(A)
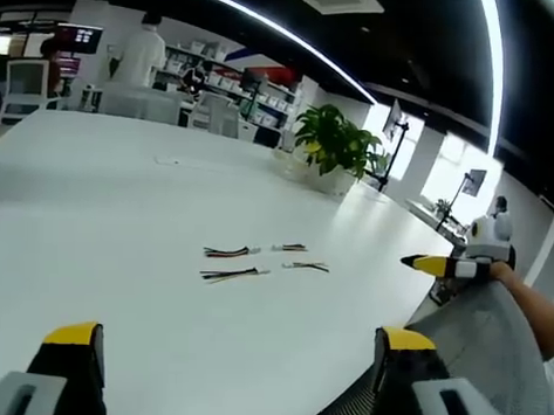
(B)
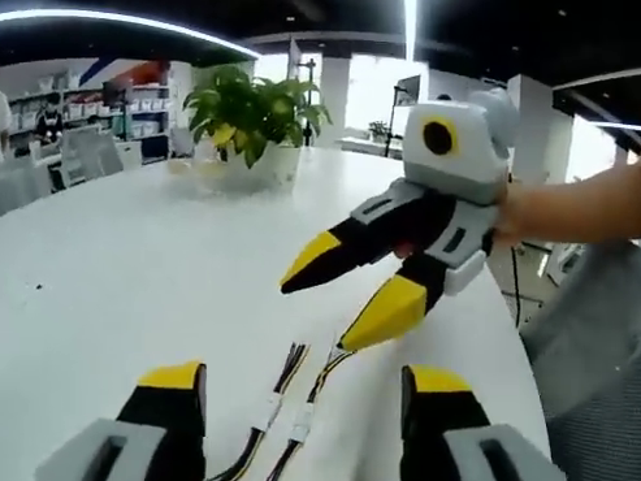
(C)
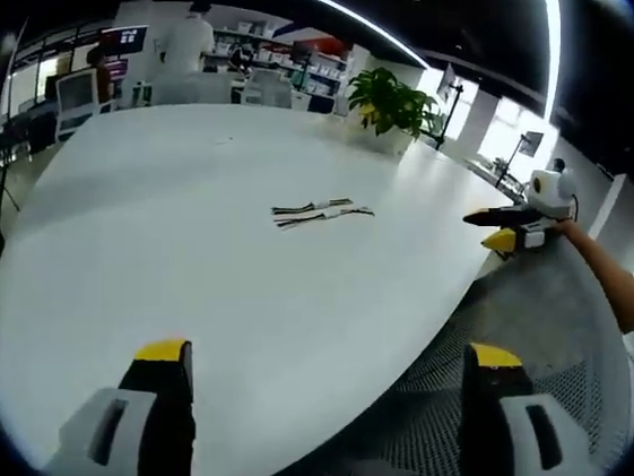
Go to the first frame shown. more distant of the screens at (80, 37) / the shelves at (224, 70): The shelves
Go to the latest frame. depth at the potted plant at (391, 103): 72.1 centimetres
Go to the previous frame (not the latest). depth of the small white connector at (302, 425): 16.3 centimetres
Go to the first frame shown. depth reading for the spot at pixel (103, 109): 98.3 centimetres
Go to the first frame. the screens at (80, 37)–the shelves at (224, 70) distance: 337.1 centimetres
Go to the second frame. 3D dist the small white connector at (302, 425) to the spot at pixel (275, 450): 2.8 centimetres
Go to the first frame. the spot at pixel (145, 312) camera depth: 18.9 centimetres
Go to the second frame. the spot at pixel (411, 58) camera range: 407.5 centimetres
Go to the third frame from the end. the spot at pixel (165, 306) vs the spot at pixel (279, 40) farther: The spot at pixel (279, 40)
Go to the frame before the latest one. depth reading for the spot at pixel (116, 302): 24.4 centimetres
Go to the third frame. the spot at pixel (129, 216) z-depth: 24.3 centimetres
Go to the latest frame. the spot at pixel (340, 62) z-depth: 468.4 centimetres
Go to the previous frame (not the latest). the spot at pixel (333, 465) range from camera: 13.5 centimetres
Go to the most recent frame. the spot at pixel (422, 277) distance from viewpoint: 30.4 centimetres
